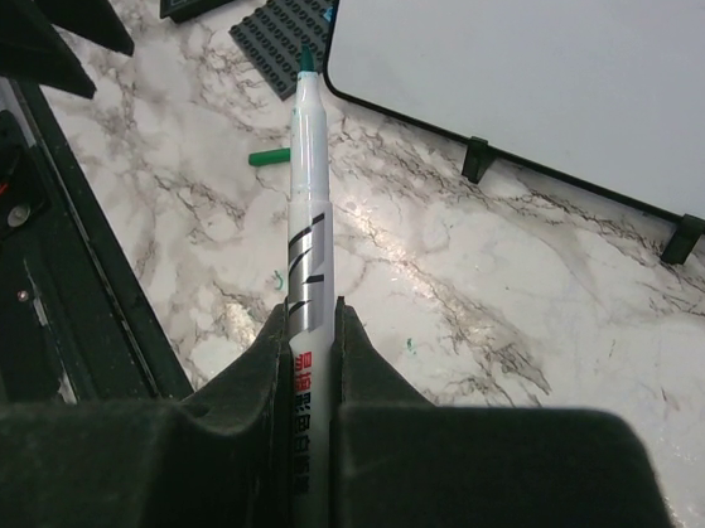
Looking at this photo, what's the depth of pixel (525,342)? Roughly 13.3in.
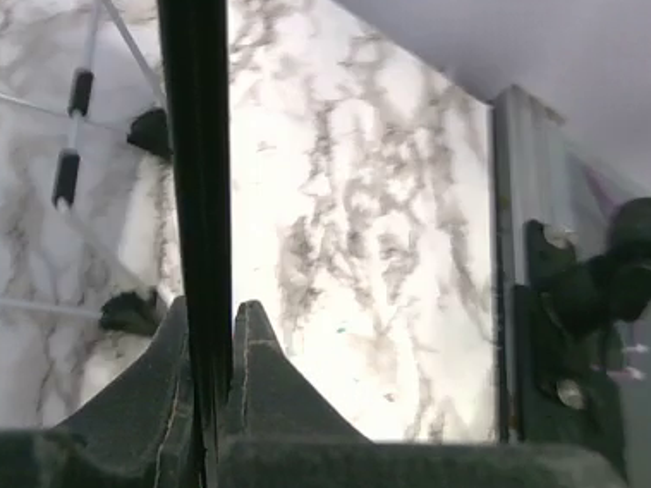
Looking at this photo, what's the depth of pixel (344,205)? Roughly 22.7in.
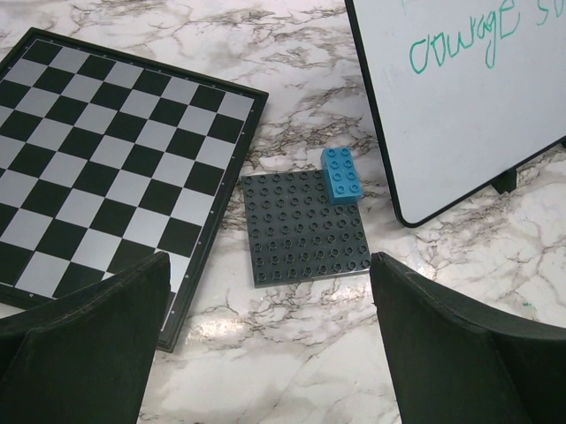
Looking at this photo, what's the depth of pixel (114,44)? Roughly 18.5in.
